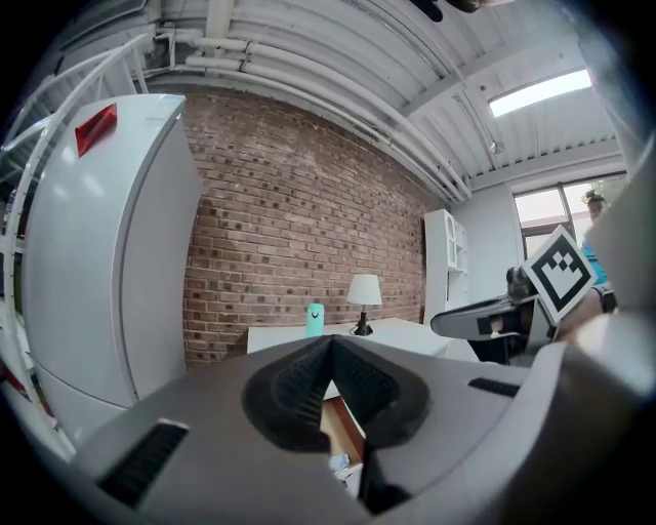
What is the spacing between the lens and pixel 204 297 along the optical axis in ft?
2.254

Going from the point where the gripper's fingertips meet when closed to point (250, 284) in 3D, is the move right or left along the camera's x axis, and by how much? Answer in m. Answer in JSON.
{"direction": "left", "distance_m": 0.453}

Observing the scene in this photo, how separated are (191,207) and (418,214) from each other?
2139mm

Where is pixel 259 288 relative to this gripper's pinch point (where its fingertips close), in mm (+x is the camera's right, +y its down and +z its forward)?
(-408, 101, 730)

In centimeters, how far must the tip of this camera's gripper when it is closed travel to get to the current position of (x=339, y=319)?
104.3

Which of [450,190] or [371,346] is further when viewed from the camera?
[450,190]

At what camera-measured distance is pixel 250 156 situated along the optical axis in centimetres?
83.2

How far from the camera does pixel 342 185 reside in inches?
46.21

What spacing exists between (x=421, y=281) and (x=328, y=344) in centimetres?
190.7

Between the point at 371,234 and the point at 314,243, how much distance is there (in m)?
0.548

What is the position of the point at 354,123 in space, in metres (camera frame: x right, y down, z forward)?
(0.251, -1.398, 1.243)

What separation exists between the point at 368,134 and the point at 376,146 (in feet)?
0.517

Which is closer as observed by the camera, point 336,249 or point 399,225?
point 336,249

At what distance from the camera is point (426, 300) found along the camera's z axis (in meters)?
1.542

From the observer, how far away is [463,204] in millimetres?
2219

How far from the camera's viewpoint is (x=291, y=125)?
978 mm

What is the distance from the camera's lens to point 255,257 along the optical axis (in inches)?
33.04

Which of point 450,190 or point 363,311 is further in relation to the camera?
point 450,190

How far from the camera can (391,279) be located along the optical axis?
137.7cm

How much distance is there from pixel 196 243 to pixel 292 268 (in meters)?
0.572

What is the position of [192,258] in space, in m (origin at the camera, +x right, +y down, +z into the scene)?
(-0.732, -0.016, 0.667)

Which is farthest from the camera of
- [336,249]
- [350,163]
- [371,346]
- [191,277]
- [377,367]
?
[350,163]

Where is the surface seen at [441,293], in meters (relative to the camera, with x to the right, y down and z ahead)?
(1.187, 0.339, 1.416)

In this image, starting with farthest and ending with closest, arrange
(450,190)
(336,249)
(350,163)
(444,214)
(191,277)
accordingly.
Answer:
(450,190) → (444,214) → (350,163) → (336,249) → (191,277)

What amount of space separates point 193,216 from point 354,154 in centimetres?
137.4

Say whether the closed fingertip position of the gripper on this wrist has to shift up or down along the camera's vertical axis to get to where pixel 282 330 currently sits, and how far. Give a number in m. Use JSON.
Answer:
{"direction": "down", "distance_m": 0.343}

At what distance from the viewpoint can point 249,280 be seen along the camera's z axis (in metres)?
0.815
